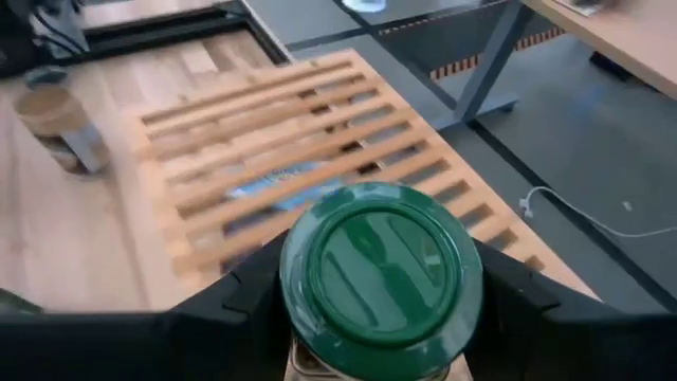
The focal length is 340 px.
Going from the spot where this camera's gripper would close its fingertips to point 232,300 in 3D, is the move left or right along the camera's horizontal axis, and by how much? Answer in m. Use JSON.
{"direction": "left", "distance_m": 0.030}

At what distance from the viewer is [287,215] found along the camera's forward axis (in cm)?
26.0

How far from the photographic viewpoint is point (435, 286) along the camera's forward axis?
7.0 centimetres

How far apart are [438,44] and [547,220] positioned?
1.187 meters

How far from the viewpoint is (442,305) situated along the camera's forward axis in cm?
6.8

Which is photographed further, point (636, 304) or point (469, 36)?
point (469, 36)

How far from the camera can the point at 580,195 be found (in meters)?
1.476

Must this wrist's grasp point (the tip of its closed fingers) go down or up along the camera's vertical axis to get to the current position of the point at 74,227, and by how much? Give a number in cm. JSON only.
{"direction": "down", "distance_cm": 2.8}

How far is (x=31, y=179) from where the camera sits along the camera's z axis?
0.447 m

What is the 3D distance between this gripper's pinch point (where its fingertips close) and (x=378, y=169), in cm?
19.4

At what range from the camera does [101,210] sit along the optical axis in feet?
1.418

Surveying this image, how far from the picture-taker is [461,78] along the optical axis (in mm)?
1848

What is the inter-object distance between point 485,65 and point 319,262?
1510 millimetres

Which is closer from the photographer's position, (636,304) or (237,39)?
(237,39)

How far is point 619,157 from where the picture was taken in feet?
5.363

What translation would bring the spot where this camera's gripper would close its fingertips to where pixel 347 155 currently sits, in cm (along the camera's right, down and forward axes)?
(-0.1, -4.8, 19.3)

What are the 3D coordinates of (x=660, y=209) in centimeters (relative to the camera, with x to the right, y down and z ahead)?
(140.2, 8.8, 147.6)

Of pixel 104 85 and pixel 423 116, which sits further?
pixel 423 116

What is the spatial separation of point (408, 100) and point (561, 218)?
0.849 metres

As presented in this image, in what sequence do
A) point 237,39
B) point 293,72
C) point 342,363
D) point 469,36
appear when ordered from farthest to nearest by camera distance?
point 469,36 → point 237,39 → point 293,72 → point 342,363

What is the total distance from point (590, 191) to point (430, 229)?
1.795 m

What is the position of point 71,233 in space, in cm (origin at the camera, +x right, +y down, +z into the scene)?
(-31.8, 5.4, 41.1)

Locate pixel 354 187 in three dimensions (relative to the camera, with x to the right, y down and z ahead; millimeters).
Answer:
(5, 0, 84)

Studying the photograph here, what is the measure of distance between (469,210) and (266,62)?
0.497m

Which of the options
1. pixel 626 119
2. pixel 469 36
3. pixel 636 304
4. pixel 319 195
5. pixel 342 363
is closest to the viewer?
pixel 342 363

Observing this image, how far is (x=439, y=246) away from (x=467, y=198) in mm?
231

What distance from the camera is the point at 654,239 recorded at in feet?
4.524
